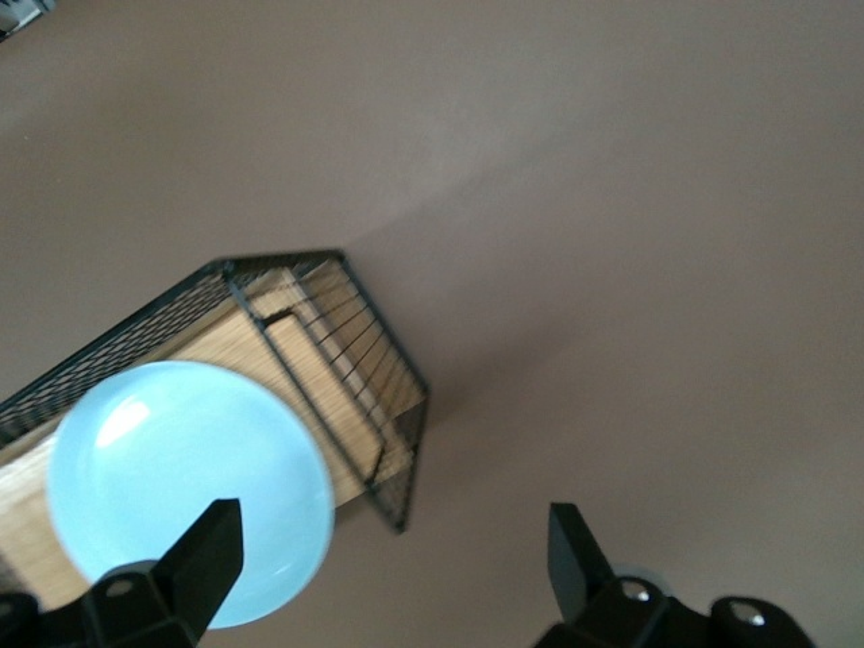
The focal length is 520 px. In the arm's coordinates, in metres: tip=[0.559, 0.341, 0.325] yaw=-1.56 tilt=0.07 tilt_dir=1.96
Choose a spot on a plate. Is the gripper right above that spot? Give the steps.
Plate: pixel (169, 438)
Spot straight below the gripper: (443, 339)
Error right in the image ≈ -0.159 m
Error up in the image ≈ -0.027 m
Image right, in the arm's axes = (cos(yaw), sin(yaw)) = (cos(-1.56), sin(-1.56)) = (0.011, -1.000)
Image up, in the arm's axes = (-sin(yaw), cos(yaw)) = (1.000, 0.011)
Move = error right · image right + error up · image up = -0.159 · (0.011, -1.000) + (-0.027) · (1.000, 0.011) = (-0.029, 0.159) m
Target = tip + move = (0.559, 0.341) + (-0.029, 0.159) = (0.530, 0.500) m
Distance to move = √((-0.029)² + 0.159²) = 0.162 m
Lined up (within 0.02 m)? 0.162 ≥ 0.02, so no
